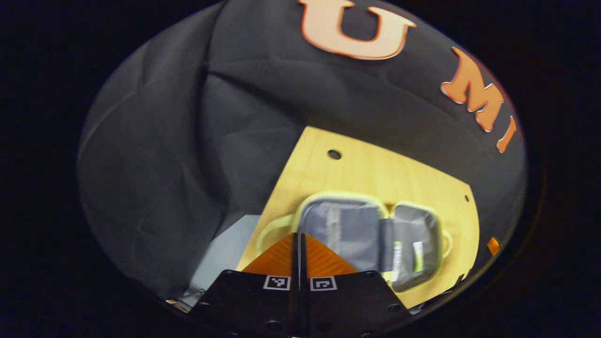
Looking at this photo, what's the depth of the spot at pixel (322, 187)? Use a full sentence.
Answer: The spot at pixel (322, 187) sits 45 centimetres from the camera.
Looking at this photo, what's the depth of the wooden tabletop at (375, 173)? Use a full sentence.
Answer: The wooden tabletop at (375, 173) sits 52 centimetres from the camera.
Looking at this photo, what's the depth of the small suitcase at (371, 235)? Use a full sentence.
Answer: The small suitcase at (371, 235) sits 31 centimetres from the camera.
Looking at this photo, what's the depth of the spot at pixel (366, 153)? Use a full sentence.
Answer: The spot at pixel (366, 153) sits 60 centimetres from the camera.
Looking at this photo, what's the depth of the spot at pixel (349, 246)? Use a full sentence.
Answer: The spot at pixel (349, 246) sits 30 centimetres from the camera.
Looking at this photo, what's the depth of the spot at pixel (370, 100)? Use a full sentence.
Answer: The spot at pixel (370, 100) sits 42 centimetres from the camera.
